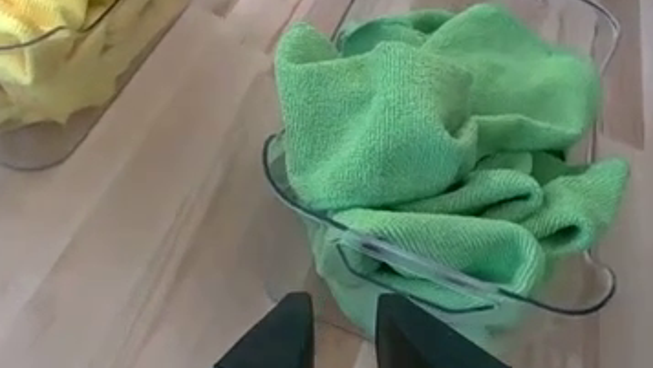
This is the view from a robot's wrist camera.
<question>Roughly how far is the spot at pixel (291, 354) from the spot at pixel (615, 222) in the actual scene?
(A) 89 cm (B) 42 cm</question>
<answer>B</answer>
<question>Compute the depth of the spot at pixel (291, 354) in camera coordinates.
(A) 4 cm (B) 8 cm</question>
<answer>B</answer>
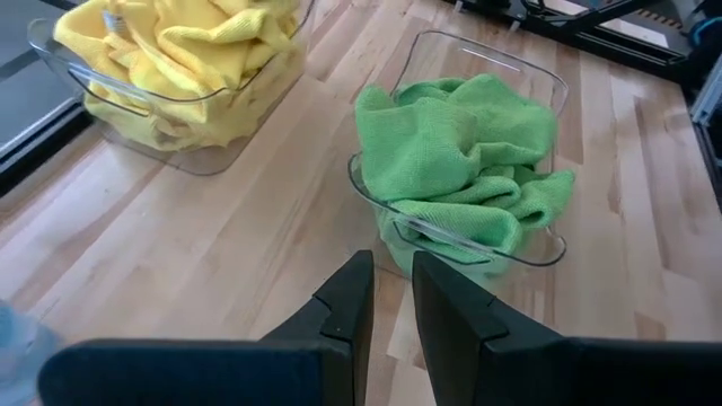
<question>Roughly how far is the spot at pixel (52, 294) from the spot at pixel (36, 156) in the actual scene?
(A) 14 cm (B) 7 cm</question>
<answer>A</answer>
<question>Compute the depth of the spot at pixel (135, 86) in camera coordinates.
(A) 28 cm (B) 42 cm</question>
<answer>A</answer>
